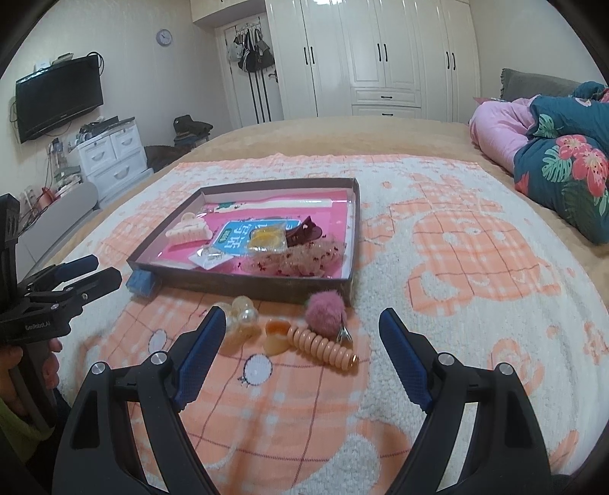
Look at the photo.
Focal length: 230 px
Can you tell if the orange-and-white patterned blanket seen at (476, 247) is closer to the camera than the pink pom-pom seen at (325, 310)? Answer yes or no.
no
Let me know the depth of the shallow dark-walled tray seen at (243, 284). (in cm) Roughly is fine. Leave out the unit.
22
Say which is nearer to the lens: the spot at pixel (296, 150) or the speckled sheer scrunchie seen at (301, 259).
speckled sheer scrunchie seen at (301, 259)
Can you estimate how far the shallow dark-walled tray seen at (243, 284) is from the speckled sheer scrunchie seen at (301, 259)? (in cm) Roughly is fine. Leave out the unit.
6
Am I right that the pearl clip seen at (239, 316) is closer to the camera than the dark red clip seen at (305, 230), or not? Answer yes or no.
yes
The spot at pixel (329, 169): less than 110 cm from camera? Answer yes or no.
yes
